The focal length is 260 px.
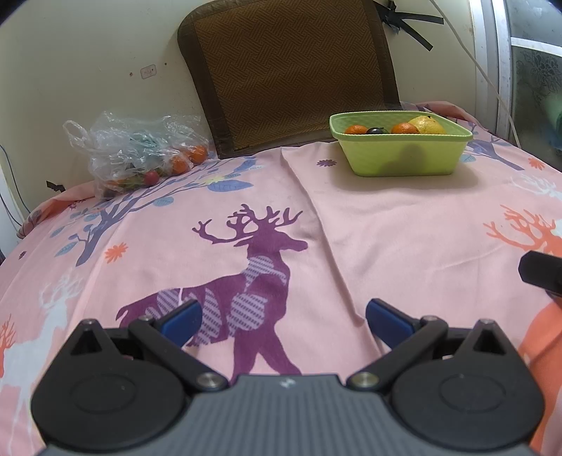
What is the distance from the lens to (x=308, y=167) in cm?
31.9

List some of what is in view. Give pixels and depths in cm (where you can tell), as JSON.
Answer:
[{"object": "dark fruit", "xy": [376, 131]}, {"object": "large yellow fruit", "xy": [427, 125], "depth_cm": 25.4}, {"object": "clear plastic bag", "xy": [137, 154]}, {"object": "brown woven cushion", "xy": [292, 70], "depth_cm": 40.1}, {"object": "white cable", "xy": [492, 86]}, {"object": "pink deer-print bedsheet", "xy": [386, 225], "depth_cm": 20.1}]

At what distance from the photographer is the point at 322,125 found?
0.451 metres

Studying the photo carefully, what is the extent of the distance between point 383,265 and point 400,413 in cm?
13.1

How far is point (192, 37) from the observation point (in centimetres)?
34.2

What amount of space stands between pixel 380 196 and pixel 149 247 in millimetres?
233

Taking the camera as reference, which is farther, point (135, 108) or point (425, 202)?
point (135, 108)

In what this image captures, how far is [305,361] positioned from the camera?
128 millimetres

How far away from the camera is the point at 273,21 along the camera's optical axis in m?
0.340

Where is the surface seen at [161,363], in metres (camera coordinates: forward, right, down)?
(0.066, -0.038, 0.037)

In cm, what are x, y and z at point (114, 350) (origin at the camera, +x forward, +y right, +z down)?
(6.2, -5.3, 3.4)

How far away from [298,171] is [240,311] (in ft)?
0.662

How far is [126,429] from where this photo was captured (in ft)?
0.116

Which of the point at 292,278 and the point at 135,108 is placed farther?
the point at 135,108

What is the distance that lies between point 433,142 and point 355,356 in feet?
0.741

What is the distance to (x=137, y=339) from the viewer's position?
0.244ft

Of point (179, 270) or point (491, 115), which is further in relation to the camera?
point (491, 115)

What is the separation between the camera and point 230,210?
0.875ft
